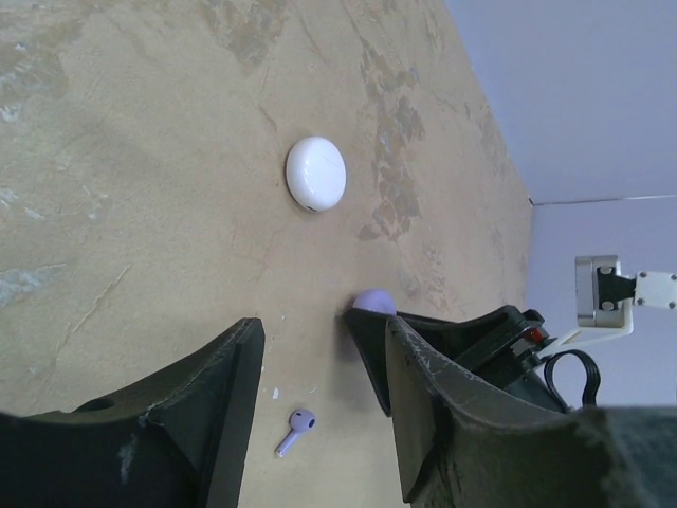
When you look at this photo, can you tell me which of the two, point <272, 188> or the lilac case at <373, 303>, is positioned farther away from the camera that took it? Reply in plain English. I think the lilac case at <373, 303>.
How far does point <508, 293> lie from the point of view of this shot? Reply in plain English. Somewhere near 28.0 inches.
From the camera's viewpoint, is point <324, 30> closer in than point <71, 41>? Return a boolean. false
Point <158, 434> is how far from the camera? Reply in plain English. 2.5 inches.
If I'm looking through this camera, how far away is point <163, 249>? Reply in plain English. That's 7.9 inches.
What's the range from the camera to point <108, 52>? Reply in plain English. Roughly 7.1 inches from the viewpoint.
